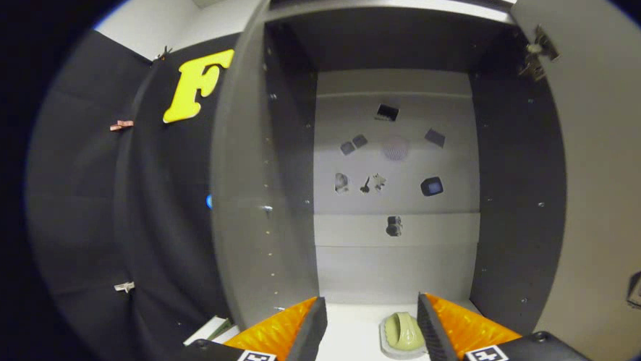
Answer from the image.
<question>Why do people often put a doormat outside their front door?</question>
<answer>People use a doormat to wipe dirt off their shoes before going inside.</answer>
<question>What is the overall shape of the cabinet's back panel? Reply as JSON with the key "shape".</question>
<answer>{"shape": "rectangle"}</answer>
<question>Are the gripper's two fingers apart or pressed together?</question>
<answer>Apart</answer>
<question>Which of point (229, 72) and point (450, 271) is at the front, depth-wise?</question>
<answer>Point (229, 72)</answer>
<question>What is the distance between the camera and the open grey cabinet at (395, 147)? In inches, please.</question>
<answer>18.5 inches</answer>
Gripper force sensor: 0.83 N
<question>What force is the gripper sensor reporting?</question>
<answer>The gripper sensor is reporting a force of 0.83 N.</answer>
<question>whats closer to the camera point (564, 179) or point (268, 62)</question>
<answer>Point (564, 179)</answer>
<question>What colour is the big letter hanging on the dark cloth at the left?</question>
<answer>Yellow</answer>
